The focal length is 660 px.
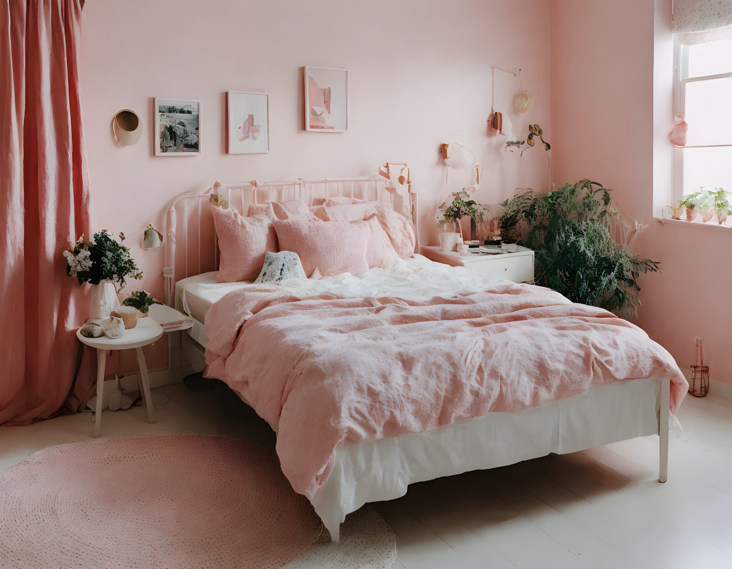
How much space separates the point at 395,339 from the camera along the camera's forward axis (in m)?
2.44

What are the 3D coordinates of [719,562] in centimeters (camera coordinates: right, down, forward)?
(114, 90, 214)

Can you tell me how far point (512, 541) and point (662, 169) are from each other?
2.75 metres

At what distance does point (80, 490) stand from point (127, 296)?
1230 millimetres

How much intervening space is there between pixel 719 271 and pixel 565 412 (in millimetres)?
1835

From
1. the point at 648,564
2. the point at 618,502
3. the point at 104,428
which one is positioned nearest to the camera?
the point at 648,564

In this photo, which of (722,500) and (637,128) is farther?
(637,128)

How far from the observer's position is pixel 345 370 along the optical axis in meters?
2.16

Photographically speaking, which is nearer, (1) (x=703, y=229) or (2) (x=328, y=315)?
(2) (x=328, y=315)

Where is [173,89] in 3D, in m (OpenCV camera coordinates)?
(-1.02, -1.04, 3.53)

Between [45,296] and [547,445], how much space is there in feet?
7.78

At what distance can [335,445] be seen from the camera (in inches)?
79.1

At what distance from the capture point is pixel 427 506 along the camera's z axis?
2506mm

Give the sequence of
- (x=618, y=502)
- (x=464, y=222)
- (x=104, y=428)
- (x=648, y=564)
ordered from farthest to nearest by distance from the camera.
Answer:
(x=464, y=222) > (x=104, y=428) > (x=618, y=502) > (x=648, y=564)

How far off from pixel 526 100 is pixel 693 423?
2.44 m

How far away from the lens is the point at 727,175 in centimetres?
380

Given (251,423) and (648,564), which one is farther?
(251,423)

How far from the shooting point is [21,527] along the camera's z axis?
2.33 meters

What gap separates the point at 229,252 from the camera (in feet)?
11.5

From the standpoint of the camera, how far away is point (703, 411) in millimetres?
3459

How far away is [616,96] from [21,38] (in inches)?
135

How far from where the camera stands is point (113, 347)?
303cm

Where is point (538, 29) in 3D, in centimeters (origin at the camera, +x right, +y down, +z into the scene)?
(123, -182, 473)
